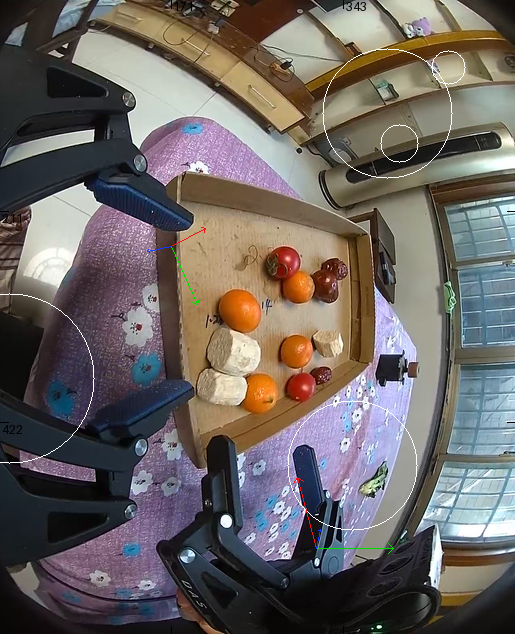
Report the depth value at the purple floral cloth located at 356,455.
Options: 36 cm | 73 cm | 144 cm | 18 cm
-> 36 cm
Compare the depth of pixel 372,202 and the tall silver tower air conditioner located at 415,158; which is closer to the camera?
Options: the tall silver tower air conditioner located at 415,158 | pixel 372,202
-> the tall silver tower air conditioner located at 415,158
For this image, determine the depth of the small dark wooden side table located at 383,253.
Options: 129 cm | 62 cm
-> 129 cm
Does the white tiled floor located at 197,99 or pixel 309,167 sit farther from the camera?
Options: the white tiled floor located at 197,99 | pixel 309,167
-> pixel 309,167
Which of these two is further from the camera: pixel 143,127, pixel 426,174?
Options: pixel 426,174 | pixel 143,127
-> pixel 426,174
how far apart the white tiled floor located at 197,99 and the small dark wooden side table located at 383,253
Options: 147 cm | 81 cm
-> 147 cm
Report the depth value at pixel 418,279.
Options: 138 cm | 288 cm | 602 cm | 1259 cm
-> 138 cm
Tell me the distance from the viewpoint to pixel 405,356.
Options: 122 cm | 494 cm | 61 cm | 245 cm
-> 61 cm
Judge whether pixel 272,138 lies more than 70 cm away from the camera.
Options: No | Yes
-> Yes
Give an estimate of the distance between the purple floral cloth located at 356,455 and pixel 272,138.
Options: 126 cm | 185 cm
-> 185 cm
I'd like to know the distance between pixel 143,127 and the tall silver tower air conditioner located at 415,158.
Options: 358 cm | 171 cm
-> 171 cm
